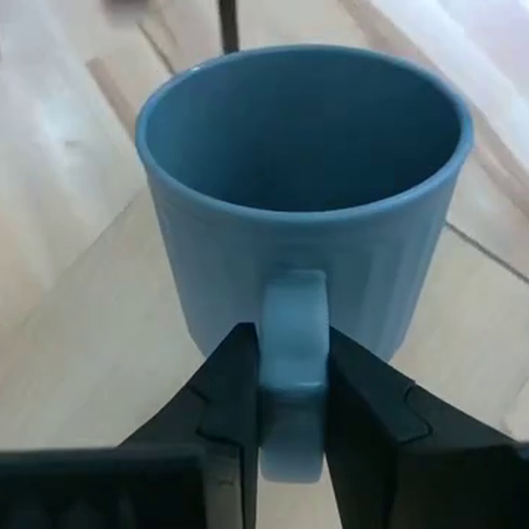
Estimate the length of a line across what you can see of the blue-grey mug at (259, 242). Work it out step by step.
True span: about 7.5 cm
Opposite edges: (154, 206), (418, 298)
Span in pixels = sqrt((418 - 154)^2 + (298 - 206)^2) = 280 px
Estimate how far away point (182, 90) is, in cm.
13.7
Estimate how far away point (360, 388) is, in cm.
7.6
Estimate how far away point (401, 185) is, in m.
0.153
